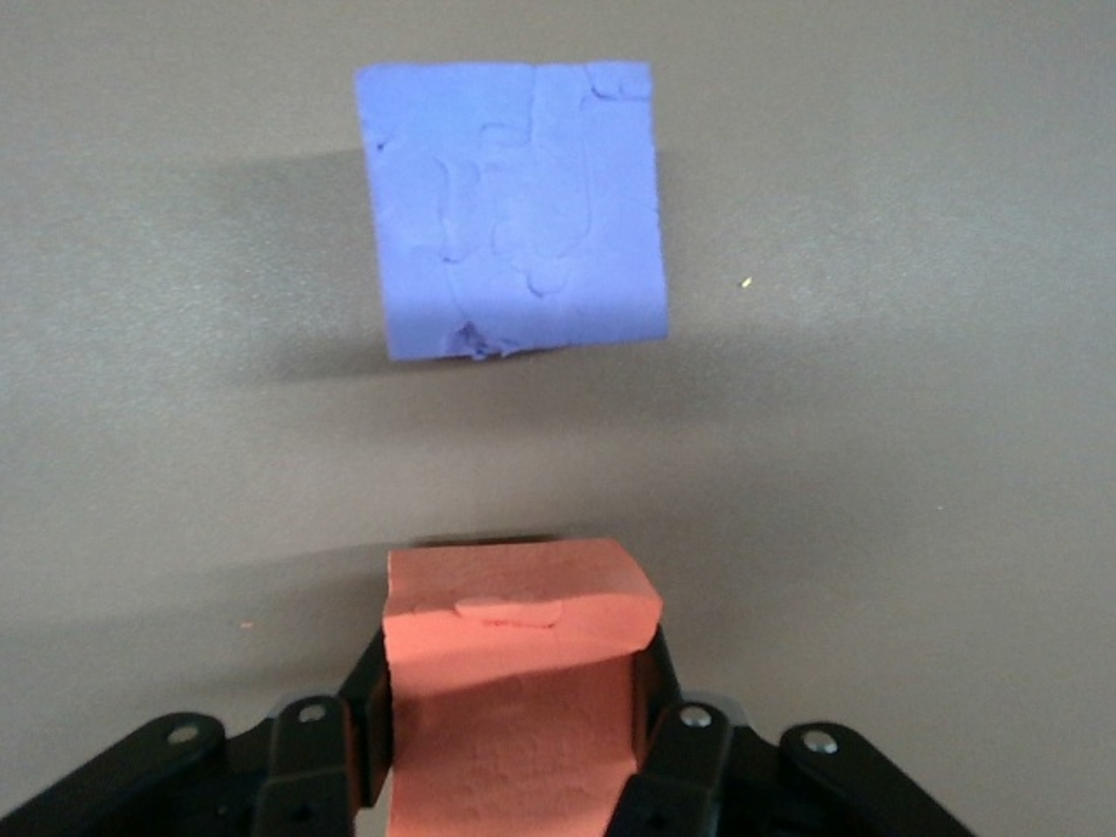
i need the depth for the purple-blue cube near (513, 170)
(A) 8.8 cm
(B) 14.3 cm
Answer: B
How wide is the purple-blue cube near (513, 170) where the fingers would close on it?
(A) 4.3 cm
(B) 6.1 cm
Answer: B
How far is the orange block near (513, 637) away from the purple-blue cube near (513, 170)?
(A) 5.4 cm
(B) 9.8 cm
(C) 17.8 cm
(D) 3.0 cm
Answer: B
